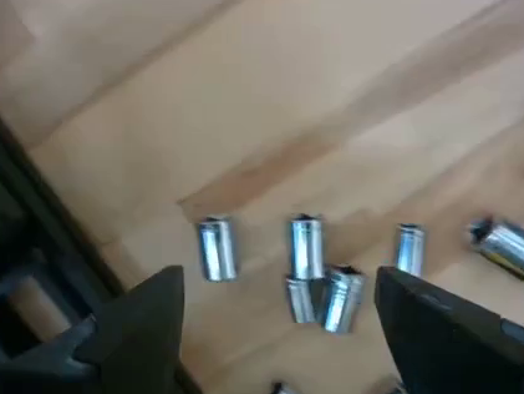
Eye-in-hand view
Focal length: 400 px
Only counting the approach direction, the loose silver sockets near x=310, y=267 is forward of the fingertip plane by 5.9 centimeters.
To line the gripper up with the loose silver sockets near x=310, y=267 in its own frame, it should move 1.8 centimeters right and 2.7 centimeters down.
